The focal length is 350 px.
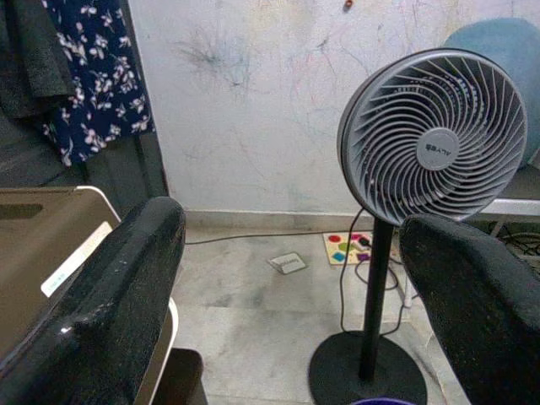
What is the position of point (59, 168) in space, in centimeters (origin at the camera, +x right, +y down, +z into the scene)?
(-53.8, -9.0, 86.5)

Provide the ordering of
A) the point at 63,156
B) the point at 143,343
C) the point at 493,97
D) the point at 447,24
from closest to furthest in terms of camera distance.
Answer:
1. the point at 143,343
2. the point at 493,97
3. the point at 63,156
4. the point at 447,24

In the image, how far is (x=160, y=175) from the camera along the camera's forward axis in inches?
53.95

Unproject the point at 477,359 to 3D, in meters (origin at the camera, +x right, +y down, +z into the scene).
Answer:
(0.042, 0.032, 0.069)

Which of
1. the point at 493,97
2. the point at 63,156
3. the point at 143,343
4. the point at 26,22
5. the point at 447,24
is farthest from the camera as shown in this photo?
the point at 447,24

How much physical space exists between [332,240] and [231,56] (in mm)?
779

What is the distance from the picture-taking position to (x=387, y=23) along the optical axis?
1.099 metres

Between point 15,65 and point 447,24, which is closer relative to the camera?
point 15,65

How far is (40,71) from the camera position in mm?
668

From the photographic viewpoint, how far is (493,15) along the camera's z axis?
3.482 ft

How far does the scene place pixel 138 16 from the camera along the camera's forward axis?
1.162 metres

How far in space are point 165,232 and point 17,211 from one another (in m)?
0.327

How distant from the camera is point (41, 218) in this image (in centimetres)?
29.9

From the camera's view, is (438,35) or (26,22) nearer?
(26,22)

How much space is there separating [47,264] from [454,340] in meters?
0.290

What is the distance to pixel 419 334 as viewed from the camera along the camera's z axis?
38.90 inches

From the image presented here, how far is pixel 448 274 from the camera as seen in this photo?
79mm

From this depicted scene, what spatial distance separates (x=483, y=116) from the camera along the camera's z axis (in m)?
0.473

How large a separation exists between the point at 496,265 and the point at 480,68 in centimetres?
48.6

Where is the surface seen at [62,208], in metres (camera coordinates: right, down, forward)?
(-0.189, 0.005, 0.309)

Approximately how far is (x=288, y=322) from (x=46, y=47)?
2.975 feet

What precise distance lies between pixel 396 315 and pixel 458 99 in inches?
30.29

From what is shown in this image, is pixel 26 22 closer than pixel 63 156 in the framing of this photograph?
Yes
